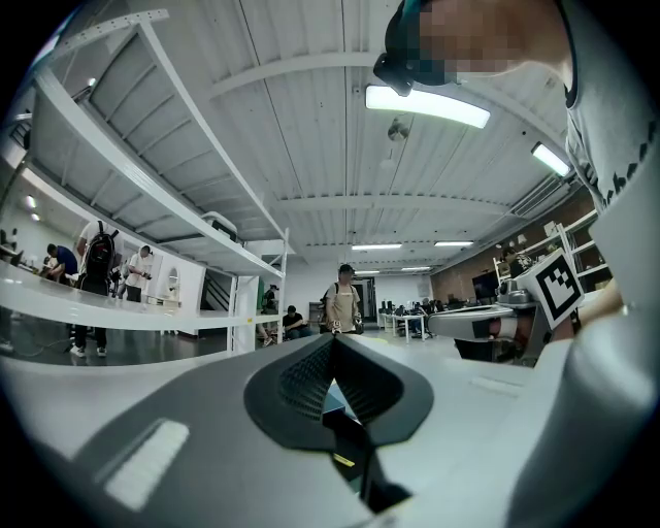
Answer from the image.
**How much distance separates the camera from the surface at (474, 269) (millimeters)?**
3987 mm.

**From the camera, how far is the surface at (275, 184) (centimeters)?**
210.1 cm.

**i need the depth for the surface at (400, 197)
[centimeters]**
234.6 cm.

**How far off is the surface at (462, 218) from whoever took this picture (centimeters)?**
281.8 cm.

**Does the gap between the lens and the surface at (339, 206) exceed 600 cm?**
No.

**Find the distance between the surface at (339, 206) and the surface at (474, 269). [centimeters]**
494.7 cm.

